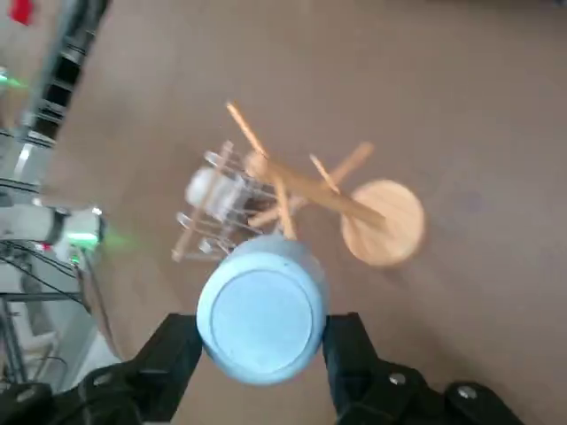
Depth of the spot at pixel [302, 146] from the viewer, in cm?
73.9

From where the camera is, is the spot at pixel [87, 307] the more distant one compared to the cup near [261, 320]? True or false?
true

how far the spot at pixel [302, 146] from the cup near [261, 320]
(in cm)
64.3

For the spot at pixel [152, 243] and the spot at pixel [362, 110], which is farther from the camera?
spot at pixel [152, 243]

For the log: distance between the spot at pixel [128, 265] and the spot at pixel [160, 233], in cm?
17.8

How far is it from the spot at pixel [79, 316] over to the spot at pixel [87, 307], in cm?
204.7

Find the distance between the spot at pixel [79, 316] and the camera. (in cm)
283.2

Is the gap between the camera and the spot at pixel [128, 265] smaller than 62 cm? True or false?
false

